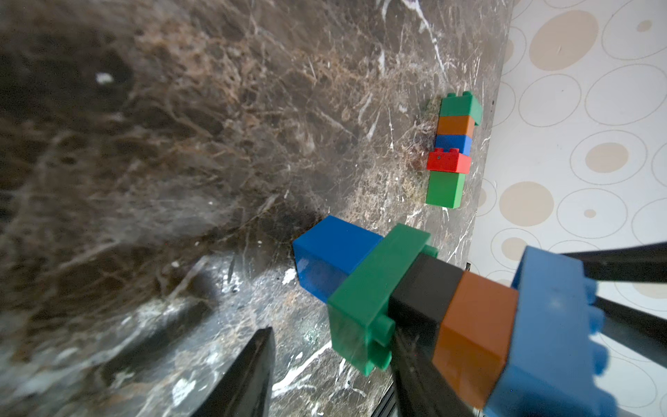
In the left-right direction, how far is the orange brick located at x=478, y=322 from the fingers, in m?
right by 0.051 meters
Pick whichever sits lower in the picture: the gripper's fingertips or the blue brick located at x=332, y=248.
the gripper's fingertips
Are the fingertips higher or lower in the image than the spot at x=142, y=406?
higher
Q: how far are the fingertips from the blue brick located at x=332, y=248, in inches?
1.6 inches
